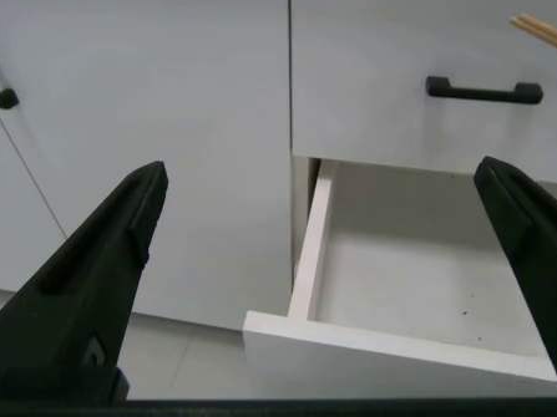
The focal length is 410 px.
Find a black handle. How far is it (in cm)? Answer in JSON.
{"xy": [484, 90], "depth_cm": 36.6}
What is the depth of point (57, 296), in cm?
7.8
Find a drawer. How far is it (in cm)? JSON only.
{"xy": [309, 255], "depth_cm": 41.4}
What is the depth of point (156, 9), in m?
0.38
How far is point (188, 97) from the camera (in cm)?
44.1
